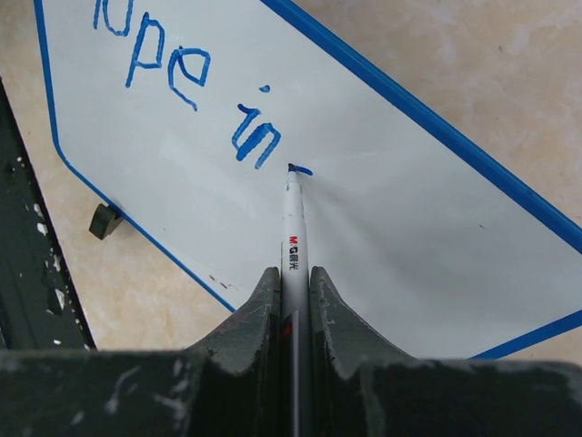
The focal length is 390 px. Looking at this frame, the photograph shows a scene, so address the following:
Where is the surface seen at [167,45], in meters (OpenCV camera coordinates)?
(-0.058, -0.081, 0.188)

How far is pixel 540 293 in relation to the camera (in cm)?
15.0

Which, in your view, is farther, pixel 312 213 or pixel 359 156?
pixel 312 213

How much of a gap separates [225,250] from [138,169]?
0.076m

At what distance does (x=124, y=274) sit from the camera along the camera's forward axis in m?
0.332

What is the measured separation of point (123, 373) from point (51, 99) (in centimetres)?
29.2

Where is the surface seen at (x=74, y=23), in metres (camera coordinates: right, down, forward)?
(-0.116, -0.105, 0.215)

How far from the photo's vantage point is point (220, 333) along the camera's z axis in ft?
0.280

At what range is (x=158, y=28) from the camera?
7.27 inches

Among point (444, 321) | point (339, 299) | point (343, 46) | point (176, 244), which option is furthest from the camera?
point (176, 244)

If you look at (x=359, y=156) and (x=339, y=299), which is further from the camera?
(x=359, y=156)

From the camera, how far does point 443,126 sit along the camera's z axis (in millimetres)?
136

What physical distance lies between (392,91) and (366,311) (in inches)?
4.83

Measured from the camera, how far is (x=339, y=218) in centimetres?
18.7

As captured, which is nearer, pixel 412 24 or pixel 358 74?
pixel 358 74

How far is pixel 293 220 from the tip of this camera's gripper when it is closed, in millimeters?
21

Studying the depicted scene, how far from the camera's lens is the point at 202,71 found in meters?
0.185

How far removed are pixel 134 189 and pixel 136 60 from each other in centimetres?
9.9

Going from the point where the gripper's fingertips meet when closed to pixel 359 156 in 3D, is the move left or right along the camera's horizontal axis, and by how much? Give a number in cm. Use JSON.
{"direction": "right", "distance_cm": 2.5}

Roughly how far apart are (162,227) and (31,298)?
0.494ft

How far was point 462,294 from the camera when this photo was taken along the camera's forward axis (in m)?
0.171

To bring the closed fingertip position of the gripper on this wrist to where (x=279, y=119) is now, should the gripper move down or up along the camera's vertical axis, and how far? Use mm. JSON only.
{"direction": "up", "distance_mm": 65}

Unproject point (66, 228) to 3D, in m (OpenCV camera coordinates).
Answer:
(-0.189, 0.009, 0.340)

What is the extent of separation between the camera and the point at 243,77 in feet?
0.570

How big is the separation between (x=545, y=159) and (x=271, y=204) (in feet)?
0.762

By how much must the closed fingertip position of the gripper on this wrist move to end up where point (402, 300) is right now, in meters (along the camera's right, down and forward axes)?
(0.053, 0.020, 0.046)

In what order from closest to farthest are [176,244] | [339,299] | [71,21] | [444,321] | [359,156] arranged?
[339,299]
[359,156]
[444,321]
[71,21]
[176,244]
